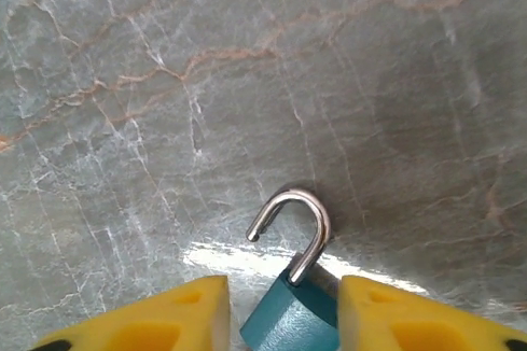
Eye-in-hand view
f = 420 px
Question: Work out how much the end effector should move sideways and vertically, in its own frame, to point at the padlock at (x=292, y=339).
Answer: It's 2 mm to the right and 27 mm down.

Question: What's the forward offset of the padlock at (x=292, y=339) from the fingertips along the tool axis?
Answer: The padlock at (x=292, y=339) is 9 mm ahead.

